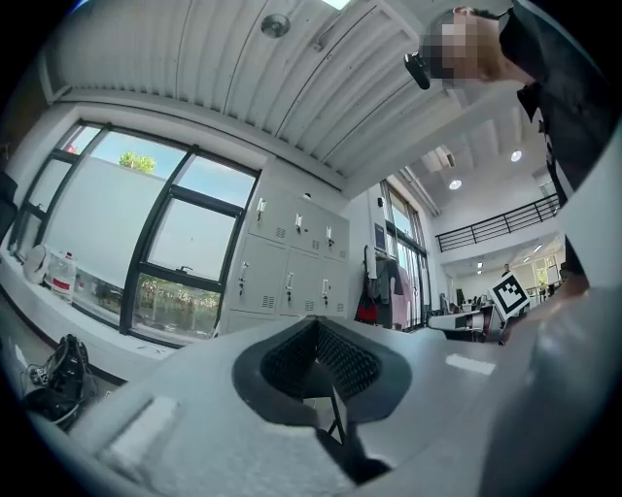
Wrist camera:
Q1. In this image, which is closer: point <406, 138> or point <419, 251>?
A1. point <406, 138>

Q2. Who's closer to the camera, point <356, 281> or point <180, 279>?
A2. point <180, 279>

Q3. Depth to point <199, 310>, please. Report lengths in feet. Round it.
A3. around 4 feet

